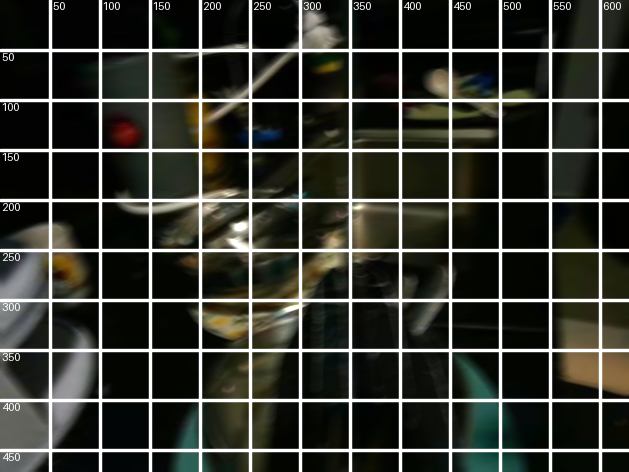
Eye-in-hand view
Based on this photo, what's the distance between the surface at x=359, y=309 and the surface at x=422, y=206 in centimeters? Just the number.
70.6

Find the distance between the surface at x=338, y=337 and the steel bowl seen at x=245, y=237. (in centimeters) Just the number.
37.0

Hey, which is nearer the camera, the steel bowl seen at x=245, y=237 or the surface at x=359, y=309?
surface at x=359, y=309

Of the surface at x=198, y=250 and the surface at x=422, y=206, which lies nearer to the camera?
surface at x=198, y=250

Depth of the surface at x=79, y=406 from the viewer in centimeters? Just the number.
31.3

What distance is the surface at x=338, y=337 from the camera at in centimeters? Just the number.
7.6

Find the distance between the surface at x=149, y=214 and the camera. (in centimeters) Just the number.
54.3

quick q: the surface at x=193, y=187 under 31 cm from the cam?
No

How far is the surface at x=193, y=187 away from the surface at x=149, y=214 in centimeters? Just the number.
7.2

